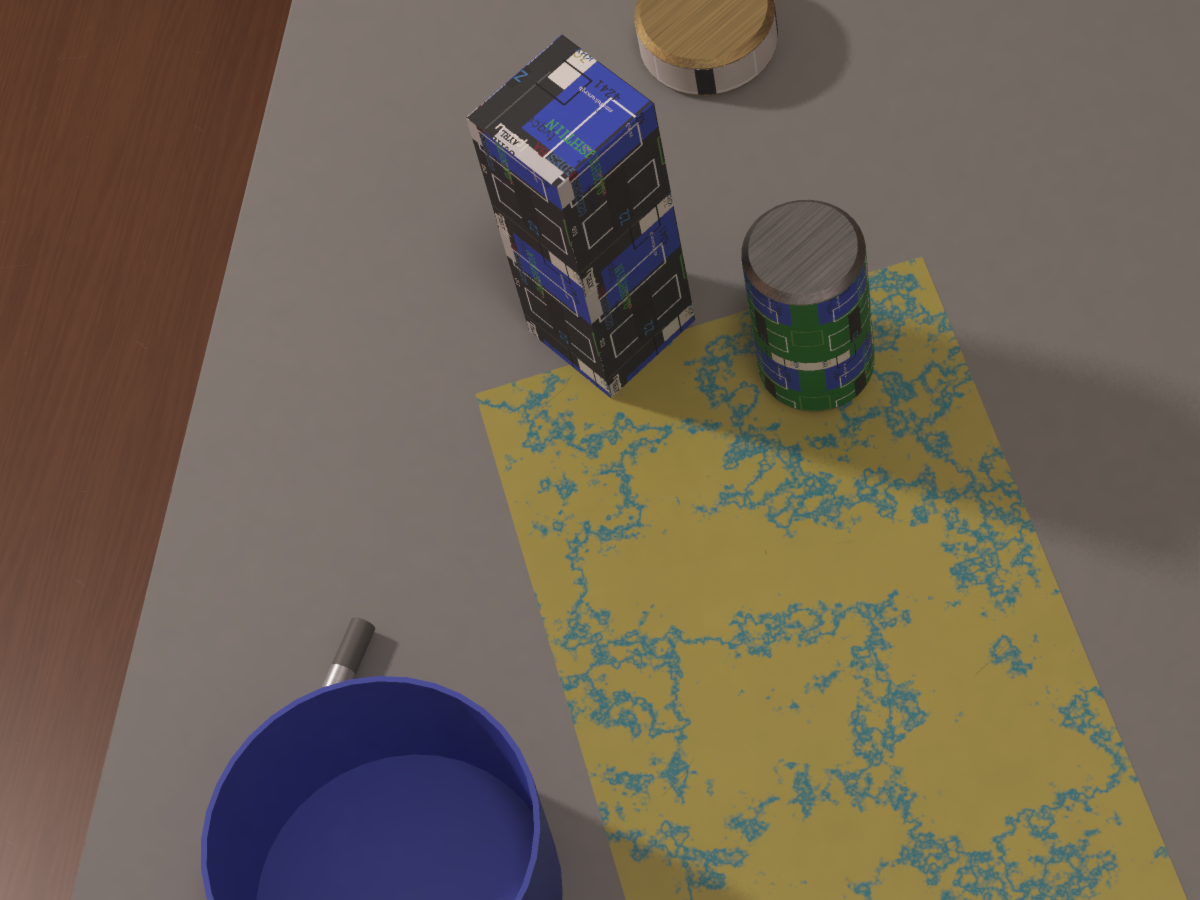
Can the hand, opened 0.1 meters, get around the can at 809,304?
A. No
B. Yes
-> B.
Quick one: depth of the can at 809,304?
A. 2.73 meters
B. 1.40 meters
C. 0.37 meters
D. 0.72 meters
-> B.
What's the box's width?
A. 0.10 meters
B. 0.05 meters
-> A.
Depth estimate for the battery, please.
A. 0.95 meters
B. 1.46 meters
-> B.
